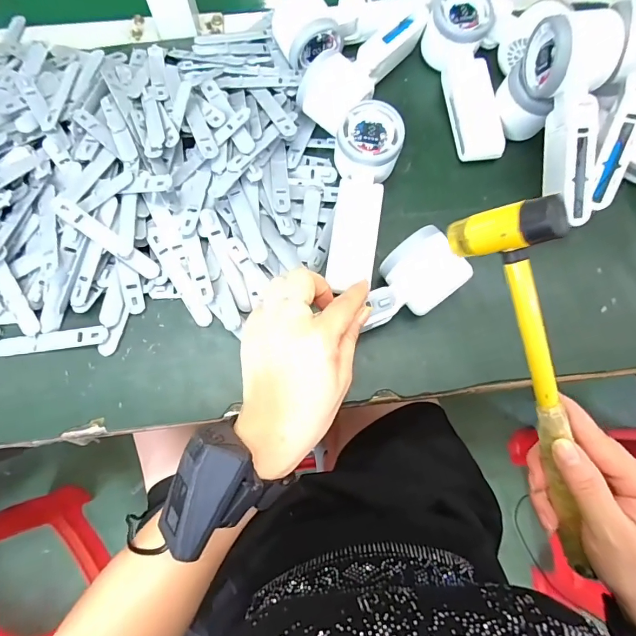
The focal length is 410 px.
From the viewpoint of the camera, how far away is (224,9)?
0.46 m

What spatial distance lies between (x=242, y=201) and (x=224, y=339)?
0.12 metres

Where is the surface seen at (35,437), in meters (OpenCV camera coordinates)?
(-0.222, 0.094, 0.323)

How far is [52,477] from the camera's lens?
104.1 centimetres

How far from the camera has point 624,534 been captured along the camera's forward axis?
236 mm

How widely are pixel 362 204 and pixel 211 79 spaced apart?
0.19 metres

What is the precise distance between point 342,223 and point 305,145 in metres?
0.10

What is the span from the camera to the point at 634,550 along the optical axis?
9.23 inches

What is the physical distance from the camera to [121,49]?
0.43 meters

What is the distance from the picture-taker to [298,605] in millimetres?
218

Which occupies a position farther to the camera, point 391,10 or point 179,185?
point 391,10

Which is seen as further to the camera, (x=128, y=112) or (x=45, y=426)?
(x=128, y=112)

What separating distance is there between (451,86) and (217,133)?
236mm

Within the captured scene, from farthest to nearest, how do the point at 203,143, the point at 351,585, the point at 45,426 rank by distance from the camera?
1. the point at 203,143
2. the point at 45,426
3. the point at 351,585

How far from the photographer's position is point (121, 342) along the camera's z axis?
0.34 m

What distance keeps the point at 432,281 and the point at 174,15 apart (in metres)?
0.39

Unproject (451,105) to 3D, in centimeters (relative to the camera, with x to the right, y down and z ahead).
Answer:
(13.4, -21.3, 41.0)

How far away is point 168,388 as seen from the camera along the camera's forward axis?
13.11 inches

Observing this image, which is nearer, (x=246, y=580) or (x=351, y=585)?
(x=351, y=585)

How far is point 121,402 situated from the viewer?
0.33 m

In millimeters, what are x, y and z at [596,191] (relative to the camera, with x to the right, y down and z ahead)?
(243, -111, 358)

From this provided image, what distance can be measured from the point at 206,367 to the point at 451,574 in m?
0.24

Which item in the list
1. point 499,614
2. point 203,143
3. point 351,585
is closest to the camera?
point 499,614
